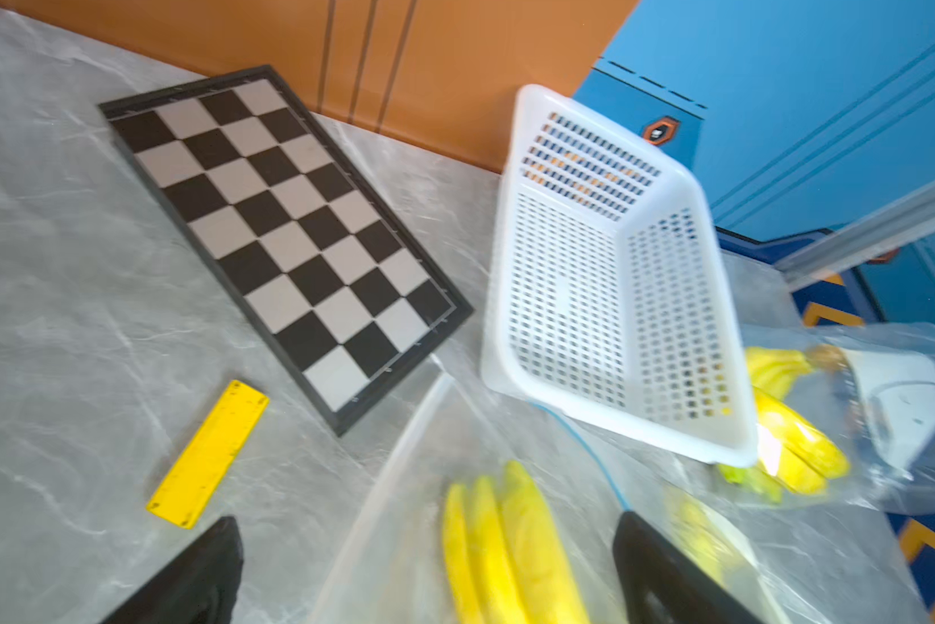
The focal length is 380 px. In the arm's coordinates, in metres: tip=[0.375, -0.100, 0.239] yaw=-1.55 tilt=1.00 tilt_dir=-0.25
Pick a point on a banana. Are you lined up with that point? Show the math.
Banana: at (554, 610)
Spot straight below the gripper: (316, 533)
Gap right in the picture ≈ 0.139 m
Gap up in the picture ≈ -0.042 m
Picture right, in the arm's axes = (cos(yaw), sin(yaw)) = (cos(-1.55), sin(-1.55)) = (0.021, -1.000)
Picture up, in the arm's axes = (-sin(yaw), cos(yaw)) = (1.000, 0.021)
Move = gap right × picture right + gap up × picture up = 0.139 × (0.021, -1.000) + (-0.042) × (1.000, 0.021) = (-0.039, -0.140) m
Goal = tip + move = (0.375, -0.100) + (-0.039, -0.140) = (0.336, -0.240) m
Length of the move = √((-0.039)² + (-0.140)²) = 0.145 m
Lined up (within 0.02 m)? 0.145 ≥ 0.02, so no
